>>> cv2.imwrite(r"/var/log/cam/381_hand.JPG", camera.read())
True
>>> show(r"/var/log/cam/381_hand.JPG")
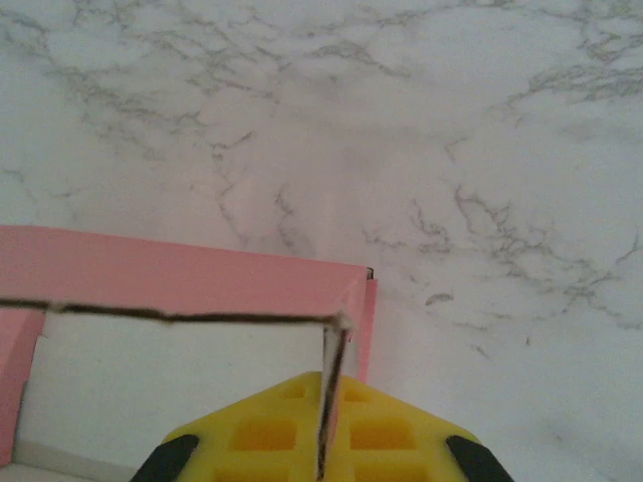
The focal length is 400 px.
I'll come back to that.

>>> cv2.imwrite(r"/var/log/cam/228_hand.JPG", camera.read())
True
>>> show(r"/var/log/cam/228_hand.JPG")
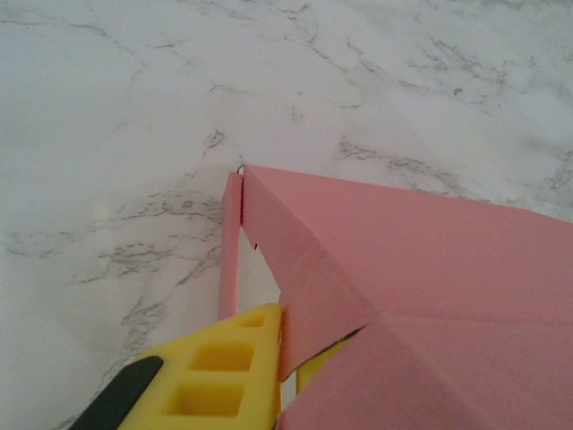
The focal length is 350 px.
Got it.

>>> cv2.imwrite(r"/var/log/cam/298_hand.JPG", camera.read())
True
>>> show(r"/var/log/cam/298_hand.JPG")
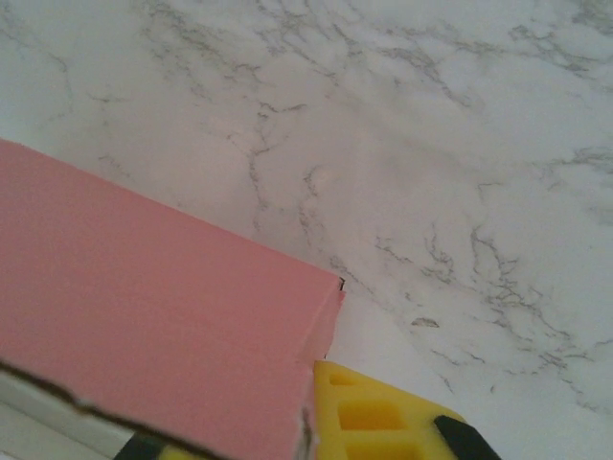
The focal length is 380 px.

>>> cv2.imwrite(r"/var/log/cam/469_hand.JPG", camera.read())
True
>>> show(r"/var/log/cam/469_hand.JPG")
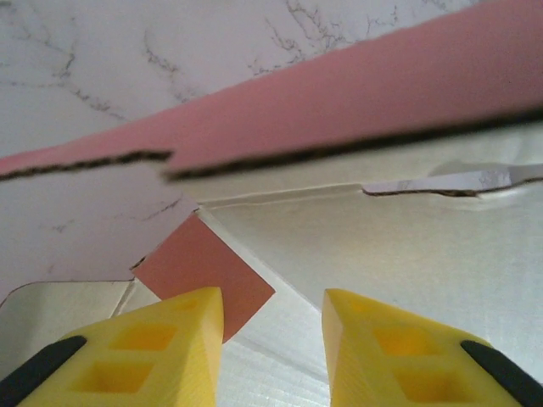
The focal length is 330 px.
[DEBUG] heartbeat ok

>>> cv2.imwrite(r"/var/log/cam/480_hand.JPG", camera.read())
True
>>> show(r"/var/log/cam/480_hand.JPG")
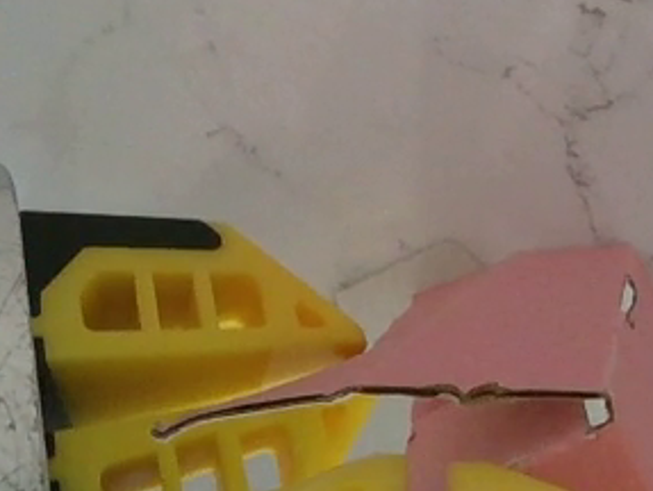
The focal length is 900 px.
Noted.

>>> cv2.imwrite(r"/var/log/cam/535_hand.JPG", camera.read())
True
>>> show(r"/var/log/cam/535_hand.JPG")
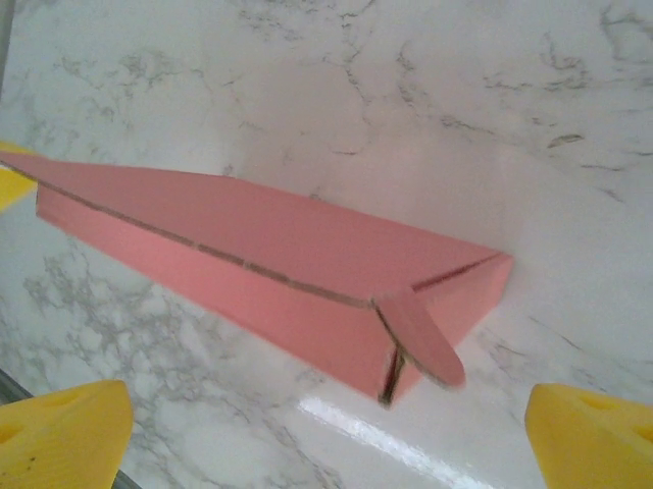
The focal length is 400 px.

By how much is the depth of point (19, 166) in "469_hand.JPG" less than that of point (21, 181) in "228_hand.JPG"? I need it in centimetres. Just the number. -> 4.9
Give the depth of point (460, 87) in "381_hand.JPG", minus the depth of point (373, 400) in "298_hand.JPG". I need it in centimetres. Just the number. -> 16.3
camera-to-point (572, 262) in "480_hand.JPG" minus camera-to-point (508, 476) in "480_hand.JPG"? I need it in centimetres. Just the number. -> 11.7
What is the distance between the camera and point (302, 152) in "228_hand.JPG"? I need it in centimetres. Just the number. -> 21.9
